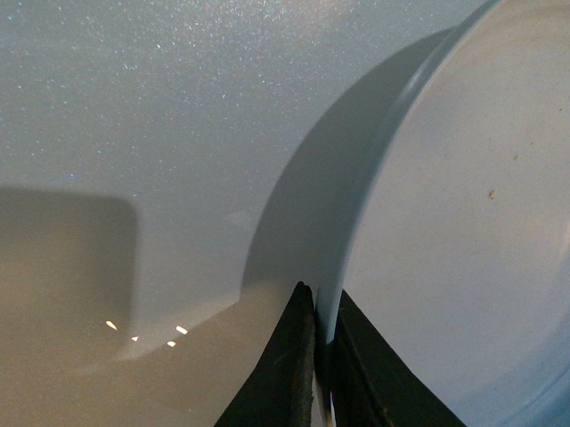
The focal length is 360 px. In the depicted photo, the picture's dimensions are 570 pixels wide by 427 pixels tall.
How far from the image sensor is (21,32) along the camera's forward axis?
0.07 meters

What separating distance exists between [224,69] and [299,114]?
0.077 ft

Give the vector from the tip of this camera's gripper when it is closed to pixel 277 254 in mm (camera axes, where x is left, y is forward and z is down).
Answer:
(11, 5, -10)

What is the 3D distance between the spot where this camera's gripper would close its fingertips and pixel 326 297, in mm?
13

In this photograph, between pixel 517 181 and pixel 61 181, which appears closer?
pixel 61 181

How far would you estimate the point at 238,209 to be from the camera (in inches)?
3.95

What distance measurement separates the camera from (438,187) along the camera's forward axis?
0.11 meters

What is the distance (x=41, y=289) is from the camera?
87mm

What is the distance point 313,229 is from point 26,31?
0.272 feet

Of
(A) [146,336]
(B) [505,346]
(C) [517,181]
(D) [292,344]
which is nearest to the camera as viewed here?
(D) [292,344]

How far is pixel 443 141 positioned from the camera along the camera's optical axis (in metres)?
0.11

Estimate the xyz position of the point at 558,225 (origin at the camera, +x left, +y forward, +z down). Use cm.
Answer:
(-11.2, 14.3, 0.3)

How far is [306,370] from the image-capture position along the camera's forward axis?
0.226 ft

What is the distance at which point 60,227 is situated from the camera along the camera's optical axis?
3.36 inches

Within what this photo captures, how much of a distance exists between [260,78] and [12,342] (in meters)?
0.09

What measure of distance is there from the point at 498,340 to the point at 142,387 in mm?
140

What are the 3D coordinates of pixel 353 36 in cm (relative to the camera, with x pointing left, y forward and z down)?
(-2.0, 10.0, -5.2)

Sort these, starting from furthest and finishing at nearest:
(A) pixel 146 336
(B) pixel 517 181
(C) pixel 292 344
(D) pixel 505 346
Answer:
(D) pixel 505 346 → (B) pixel 517 181 → (A) pixel 146 336 → (C) pixel 292 344

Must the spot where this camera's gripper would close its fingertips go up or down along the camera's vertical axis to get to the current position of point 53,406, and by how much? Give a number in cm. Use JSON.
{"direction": "down", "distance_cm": 2.9}

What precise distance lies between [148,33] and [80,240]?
0.172 feet

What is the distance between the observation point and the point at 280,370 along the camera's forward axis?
0.07 metres

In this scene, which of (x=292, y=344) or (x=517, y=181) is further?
(x=517, y=181)

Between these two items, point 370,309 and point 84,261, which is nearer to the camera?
point 84,261

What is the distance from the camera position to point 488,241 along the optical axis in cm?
12.9

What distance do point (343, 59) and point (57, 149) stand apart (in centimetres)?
7.8

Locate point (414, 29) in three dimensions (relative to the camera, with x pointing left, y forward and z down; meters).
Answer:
(-0.038, 0.104, -0.056)

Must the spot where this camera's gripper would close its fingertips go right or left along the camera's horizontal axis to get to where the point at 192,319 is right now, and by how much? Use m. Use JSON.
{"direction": "left", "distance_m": 0.036}
